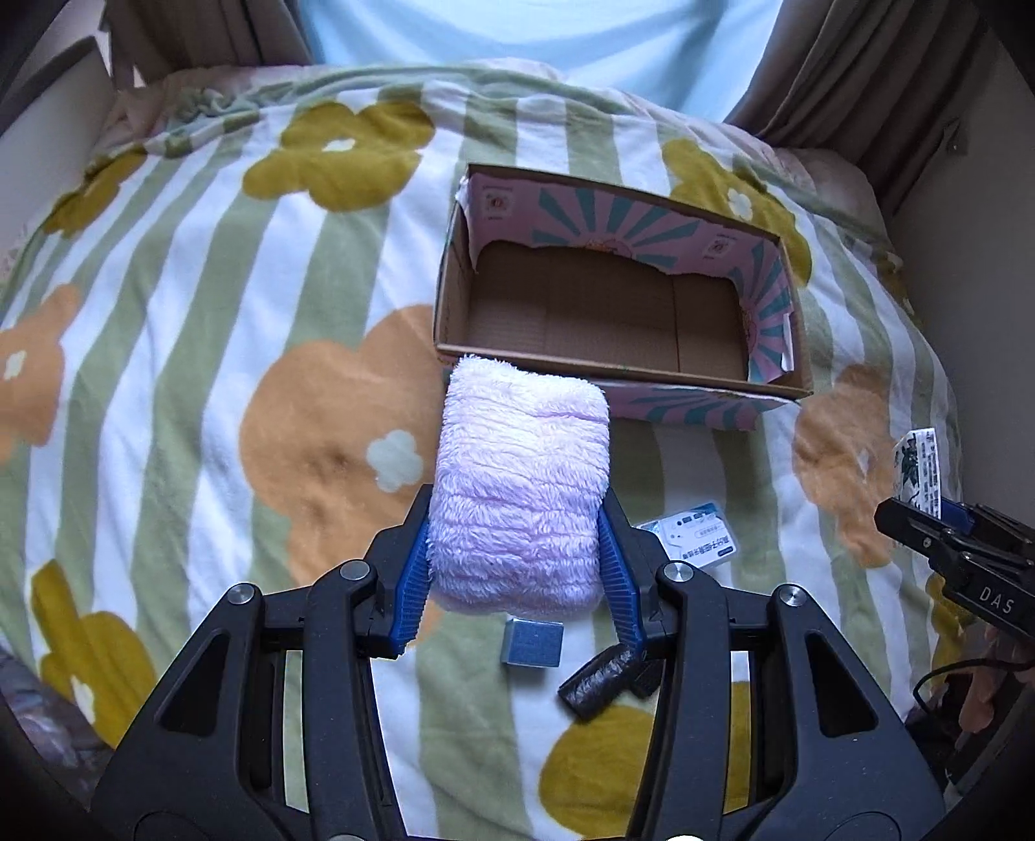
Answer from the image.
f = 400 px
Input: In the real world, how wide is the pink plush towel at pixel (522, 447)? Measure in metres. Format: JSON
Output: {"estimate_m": 0.045}
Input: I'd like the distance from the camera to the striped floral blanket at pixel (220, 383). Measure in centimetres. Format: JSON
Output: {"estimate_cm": 29.1}
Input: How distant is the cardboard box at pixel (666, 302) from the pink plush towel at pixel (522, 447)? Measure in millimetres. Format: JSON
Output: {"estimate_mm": 348}
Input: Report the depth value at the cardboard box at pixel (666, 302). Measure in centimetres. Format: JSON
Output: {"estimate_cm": 39.5}
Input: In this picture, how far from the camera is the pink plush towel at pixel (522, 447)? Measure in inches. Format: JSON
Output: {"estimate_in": 4.2}
